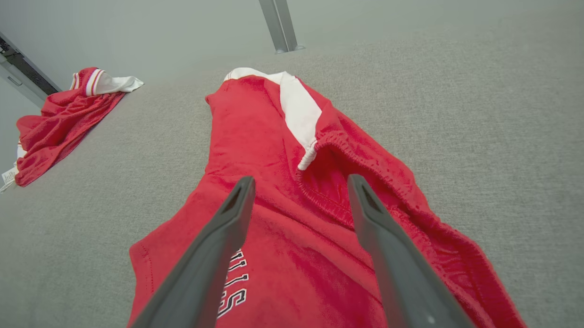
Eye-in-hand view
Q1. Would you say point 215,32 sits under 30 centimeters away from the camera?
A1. nope

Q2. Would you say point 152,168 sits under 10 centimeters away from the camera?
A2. nope

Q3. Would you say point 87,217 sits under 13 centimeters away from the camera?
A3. nope

